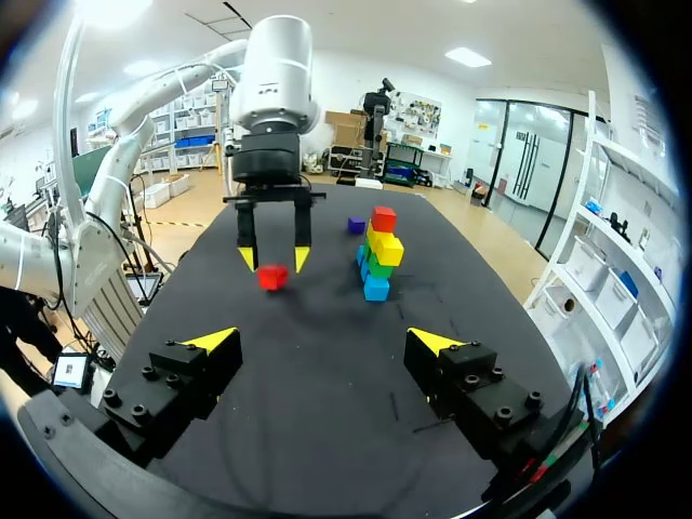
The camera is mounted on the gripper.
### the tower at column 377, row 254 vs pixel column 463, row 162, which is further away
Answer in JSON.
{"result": "pixel column 463, row 162"}

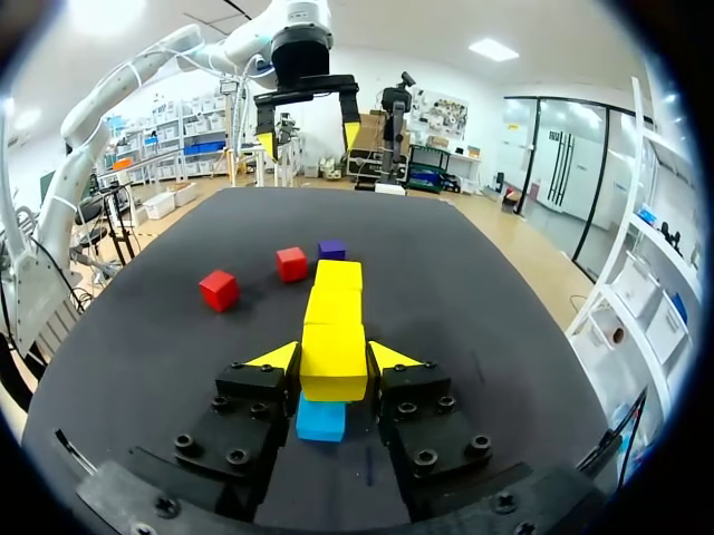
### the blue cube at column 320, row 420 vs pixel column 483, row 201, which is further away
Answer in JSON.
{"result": "pixel column 483, row 201"}

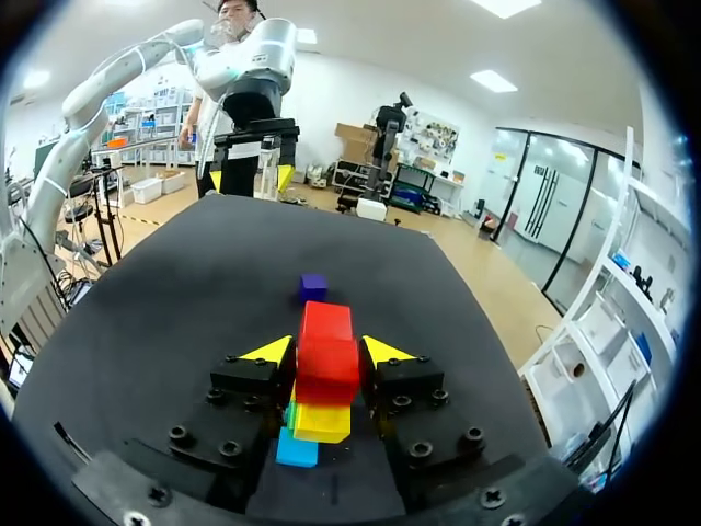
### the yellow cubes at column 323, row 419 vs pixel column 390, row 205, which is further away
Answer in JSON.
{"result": "pixel column 390, row 205"}

